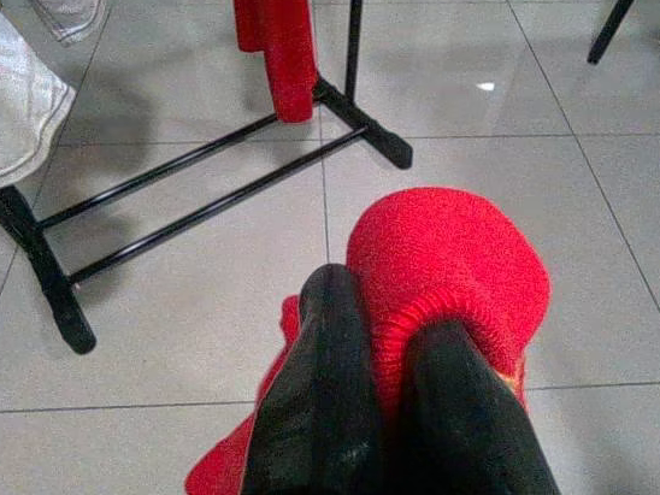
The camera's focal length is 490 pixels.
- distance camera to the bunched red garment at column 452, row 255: 8 centimeters
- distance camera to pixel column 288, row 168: 90 centimeters
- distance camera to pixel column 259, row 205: 85 centimeters
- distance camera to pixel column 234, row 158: 91 centimeters
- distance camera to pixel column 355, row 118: 95 centimeters
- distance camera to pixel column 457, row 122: 98 centimeters
